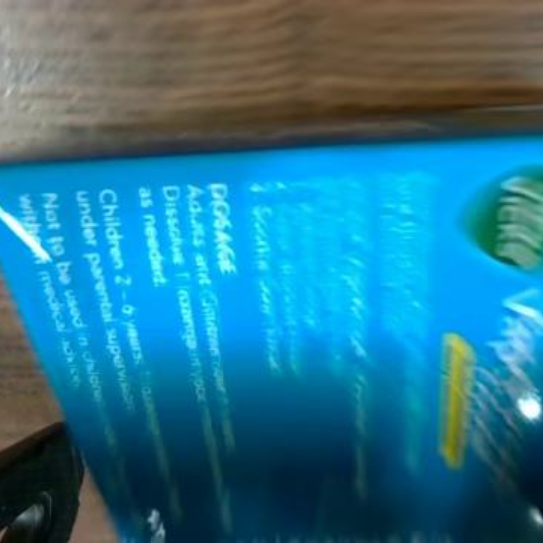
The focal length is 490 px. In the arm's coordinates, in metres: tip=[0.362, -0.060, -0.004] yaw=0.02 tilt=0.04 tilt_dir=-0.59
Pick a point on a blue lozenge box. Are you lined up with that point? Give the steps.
Blue lozenge box: at (343, 303)
Going straight down, the gripper lands at: (326, 449)
Offset right in the picture ≈ 0.002 m
Offset up in the picture ≈ 0.042 m
Picture right, in the arm's axes = (cos(yaw), sin(yaw)) = (cos(0.02), sin(0.02)) = (1.000, 0.020)
Picture up, in the arm's axes = (-sin(yaw), cos(yaw)) = (-0.020, 1.000)
Move = offset right × picture right + offset up × picture up = 0.002 × (1.000, 0.020) + 0.042 × (-0.020, 1.000) = (0.001, 0.042) m
New position = tip + move = (0.362, -0.060) + (0.001, 0.042) = (0.363, -0.018) m
Length of the move = √(0.001² + 0.042²) = 0.042 m
Lined up (within 0.02 m)? 0.042 ≥ 0.02, so no
